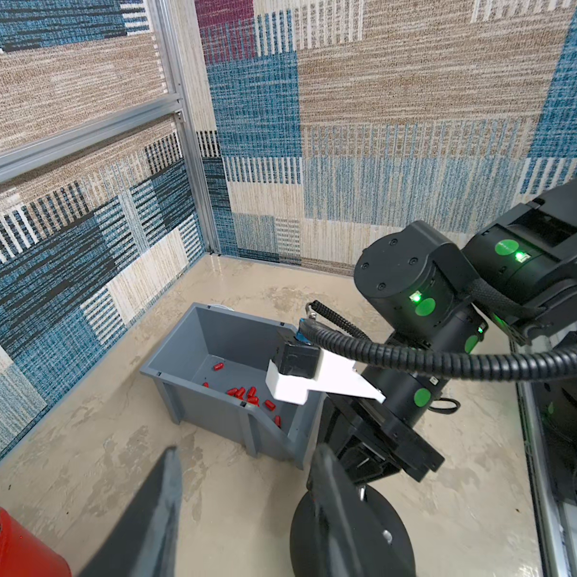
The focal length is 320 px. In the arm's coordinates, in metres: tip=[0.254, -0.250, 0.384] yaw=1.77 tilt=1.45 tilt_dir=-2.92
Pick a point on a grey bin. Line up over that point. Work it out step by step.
Grey bin: pixel (202, 399)
Where the gripper would land: below the picture
Error right in the picture ≈ -0.112 m
Error up in the picture ≈ 0.235 m
Picture right, in the arm's axes = (cos(yaw), sin(yaw)) = (cos(1.77), sin(1.77)) = (-0.198, 0.980)
Picture up, in the arm's axes = (-sin(yaw), cos(yaw)) = (-0.980, -0.198)
Move = error right * picture right + error up * picture up = -0.112 * (-0.198, 0.980) + 0.235 * (-0.980, -0.198) = (-0.208, -0.156) m
New position = tip + move = (0.254, -0.250) + (-0.208, -0.156) = (0.046, -0.406) m
Distance to move = sqrt((-0.208)^2 + (-0.156)^2) = 0.260 m
Lined up to begin with (within 0.02 m)? 0.260 >= 0.02, so no
